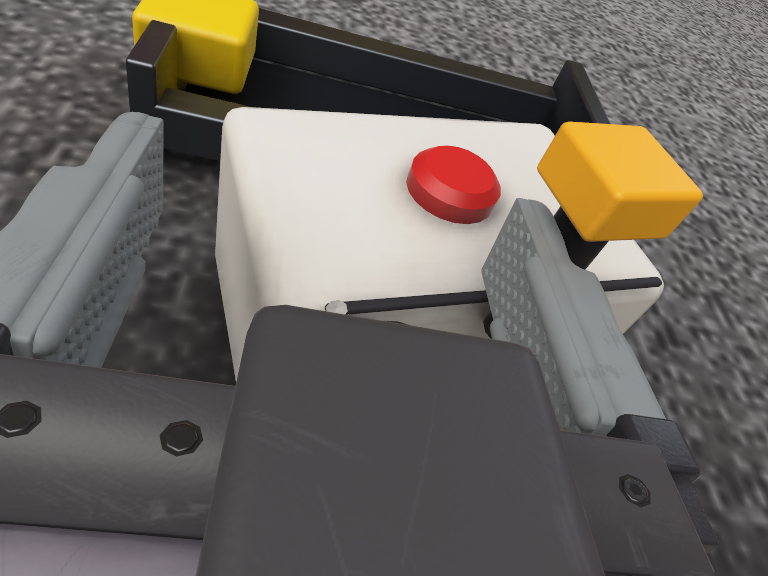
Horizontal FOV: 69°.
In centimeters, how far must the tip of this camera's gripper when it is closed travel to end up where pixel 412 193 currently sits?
5.8

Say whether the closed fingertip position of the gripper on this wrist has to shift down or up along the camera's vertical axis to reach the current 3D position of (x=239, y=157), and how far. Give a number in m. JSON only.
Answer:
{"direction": "up", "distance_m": 0.023}

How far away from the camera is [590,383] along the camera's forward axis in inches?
4.21

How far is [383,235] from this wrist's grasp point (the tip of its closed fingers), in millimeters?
38

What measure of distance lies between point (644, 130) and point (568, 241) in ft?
0.113

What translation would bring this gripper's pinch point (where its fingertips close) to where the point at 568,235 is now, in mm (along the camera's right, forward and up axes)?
(61, -8, -10)

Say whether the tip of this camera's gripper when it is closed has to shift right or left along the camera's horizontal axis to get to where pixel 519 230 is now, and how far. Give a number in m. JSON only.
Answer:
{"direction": "right", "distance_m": 0.048}

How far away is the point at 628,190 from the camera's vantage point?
0.124 m

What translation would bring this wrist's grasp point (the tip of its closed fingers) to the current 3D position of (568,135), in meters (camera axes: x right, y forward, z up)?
(0.057, -0.020, 0.013)

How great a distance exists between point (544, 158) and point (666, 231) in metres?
0.036

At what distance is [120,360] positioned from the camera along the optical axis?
23.3cm

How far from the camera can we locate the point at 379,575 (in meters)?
0.039

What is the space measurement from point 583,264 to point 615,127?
1.44 inches

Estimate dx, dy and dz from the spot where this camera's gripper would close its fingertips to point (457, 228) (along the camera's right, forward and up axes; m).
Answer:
(0.039, 0.048, -0.002)

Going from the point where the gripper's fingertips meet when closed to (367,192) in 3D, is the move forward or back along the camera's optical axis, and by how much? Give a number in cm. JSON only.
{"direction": "forward", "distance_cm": 4.8}

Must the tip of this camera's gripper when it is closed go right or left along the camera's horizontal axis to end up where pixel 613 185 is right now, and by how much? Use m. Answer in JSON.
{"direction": "right", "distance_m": 0.064}

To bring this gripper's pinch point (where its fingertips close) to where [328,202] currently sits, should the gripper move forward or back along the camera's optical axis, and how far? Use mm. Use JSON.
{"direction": "forward", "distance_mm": 39}

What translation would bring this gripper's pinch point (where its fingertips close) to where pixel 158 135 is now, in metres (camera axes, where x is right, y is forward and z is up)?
(-0.042, -0.021, 0.013)

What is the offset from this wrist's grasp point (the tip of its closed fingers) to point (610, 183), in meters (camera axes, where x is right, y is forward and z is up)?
(0.063, -0.031, 0.000)

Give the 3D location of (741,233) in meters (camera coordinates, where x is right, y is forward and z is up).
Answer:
(0.280, 0.436, 0.043)
